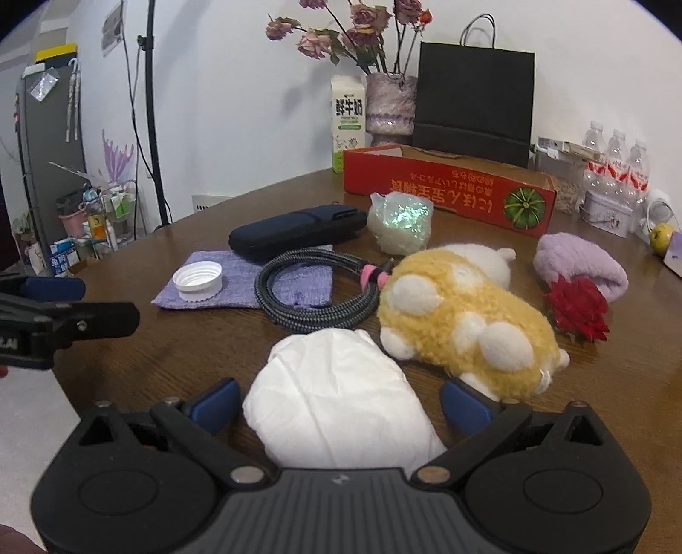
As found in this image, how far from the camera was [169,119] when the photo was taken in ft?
3.488

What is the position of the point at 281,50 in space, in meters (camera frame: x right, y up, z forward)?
(-0.186, 0.779, 0.715)

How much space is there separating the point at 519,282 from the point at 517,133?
0.431m

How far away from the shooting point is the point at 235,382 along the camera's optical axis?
0.134m

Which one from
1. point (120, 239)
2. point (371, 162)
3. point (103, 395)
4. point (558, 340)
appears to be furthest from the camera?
point (120, 239)

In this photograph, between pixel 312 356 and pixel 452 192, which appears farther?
pixel 452 192

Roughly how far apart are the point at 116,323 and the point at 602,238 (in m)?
0.647

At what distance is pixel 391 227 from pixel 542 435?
219 mm

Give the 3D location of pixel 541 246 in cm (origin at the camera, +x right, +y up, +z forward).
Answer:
(18.3, 5.5, 24.6)

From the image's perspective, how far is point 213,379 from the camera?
0.542 ft

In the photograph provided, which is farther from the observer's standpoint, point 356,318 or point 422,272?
point 356,318

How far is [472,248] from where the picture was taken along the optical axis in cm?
18.7

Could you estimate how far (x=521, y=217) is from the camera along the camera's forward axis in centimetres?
36.2

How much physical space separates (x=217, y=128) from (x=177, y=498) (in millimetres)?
1245

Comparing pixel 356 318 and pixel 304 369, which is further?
pixel 356 318

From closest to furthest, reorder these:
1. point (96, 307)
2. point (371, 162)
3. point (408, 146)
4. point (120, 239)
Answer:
point (96, 307) < point (371, 162) < point (408, 146) < point (120, 239)

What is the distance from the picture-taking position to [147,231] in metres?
1.525

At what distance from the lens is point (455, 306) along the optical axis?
13.9cm

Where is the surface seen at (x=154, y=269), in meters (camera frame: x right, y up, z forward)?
(-0.190, 0.038, 0.279)

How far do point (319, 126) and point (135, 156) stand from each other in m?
1.191

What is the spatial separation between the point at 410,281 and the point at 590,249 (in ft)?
0.690

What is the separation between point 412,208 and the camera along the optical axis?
26.9 centimetres

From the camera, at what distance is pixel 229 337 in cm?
19.6
